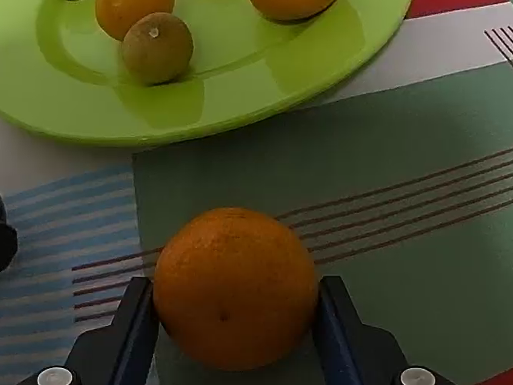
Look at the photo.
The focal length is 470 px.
Q1. So to get the orange at (x=234, y=276) to the green plate at (x=45, y=64), are we moving it closer to the camera or farther from the camera?
a) farther
b) closer
A1. a) farther

Q2. which direction does the orange at (x=234, y=276) need to be dragged to reach the green plate at (x=45, y=64), right or left?
a) left
b) right
A2. a) left

Q3. Is the orange at (x=234, y=276) thinner than 5 cm across?
a) No
b) Yes
A3. b) Yes

Q4. Picture-wise, does getting the green plate at (x=45, y=64) to the orange at (x=234, y=276) require moving it down or up?
a) down
b) up
A4. a) down

